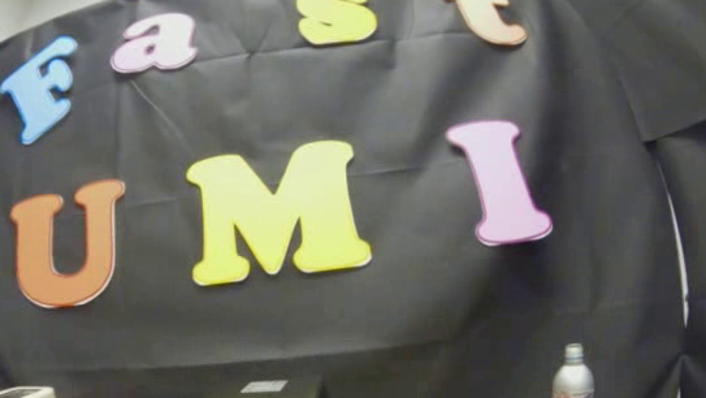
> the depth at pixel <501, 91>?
About 940mm from the camera.
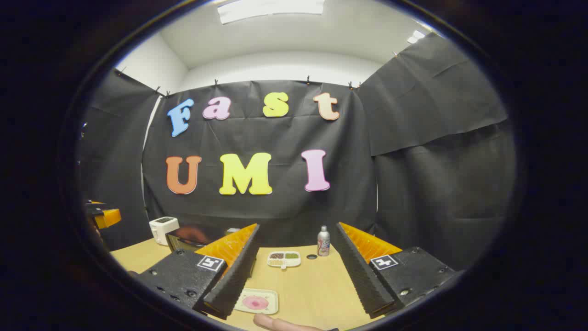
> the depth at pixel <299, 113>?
About 1070mm from the camera.
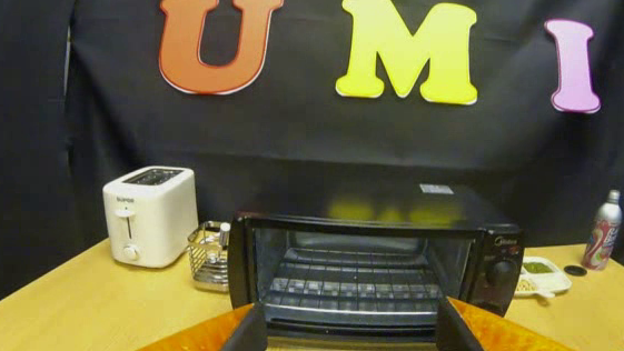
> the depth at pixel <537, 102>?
About 722mm from the camera.
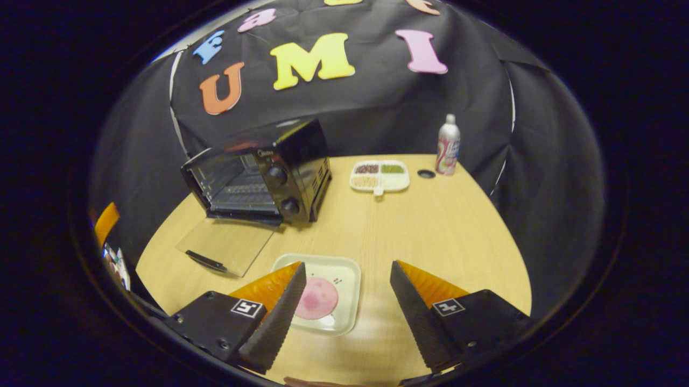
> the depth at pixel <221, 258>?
About 290mm from the camera.
